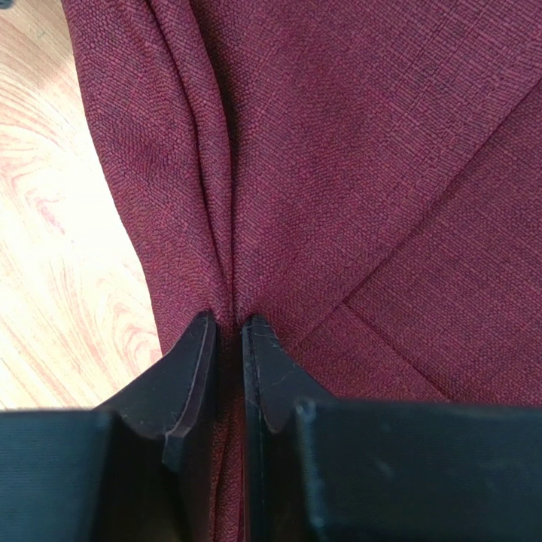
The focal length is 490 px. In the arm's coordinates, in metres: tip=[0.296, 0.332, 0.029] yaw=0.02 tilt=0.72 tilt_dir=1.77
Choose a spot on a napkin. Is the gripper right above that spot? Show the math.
Napkin: at (452, 169)
Where the gripper would land: (232, 312)
Error right in the picture ≈ 0.066 m
Error up in the picture ≈ 0.046 m
Picture right, in the arm's axes = (cos(yaw), sin(yaw)) = (cos(0.02), sin(0.02)) = (1.000, 0.020)
Picture up, in the arm's axes = (-sin(yaw), cos(yaw)) = (-0.020, 1.000)
Move = error right · picture right + error up · picture up = 0.066 · (1.000, 0.020) + 0.046 · (-0.020, 1.000) = (0.065, 0.047) m
New position = tip + move = (0.296, 0.332) + (0.065, 0.047) = (0.361, 0.379) m
Length of the move = √(0.065² + 0.047²) = 0.080 m
Lined up (within 0.02 m)? 0.080 ≥ 0.02, so no
